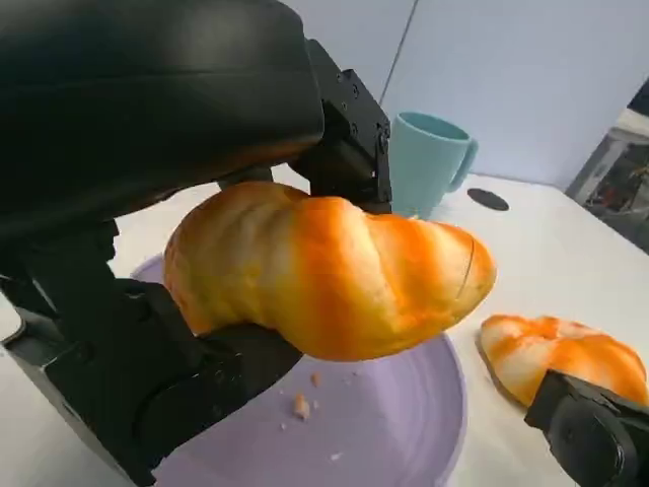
1. Depth reading at the spot at (579, 61)? [meters] Just the number.
0.518
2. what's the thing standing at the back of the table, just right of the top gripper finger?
A light teal mug
3. Depth estimate for the mug at (425, 163), please. [meters] Just the number.
0.395
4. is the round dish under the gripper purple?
Yes, it's a light purple.
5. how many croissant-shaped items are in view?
Two
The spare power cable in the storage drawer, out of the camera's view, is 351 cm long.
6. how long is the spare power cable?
351 cm
7. Give the depth of the spot at (470, 219) relative to the camera. [meters] Just the number.
0.485
8. What's the depth of the plate at (385, 425) in this frame? [meters] Just the number.
0.227
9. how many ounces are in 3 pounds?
48 ounces
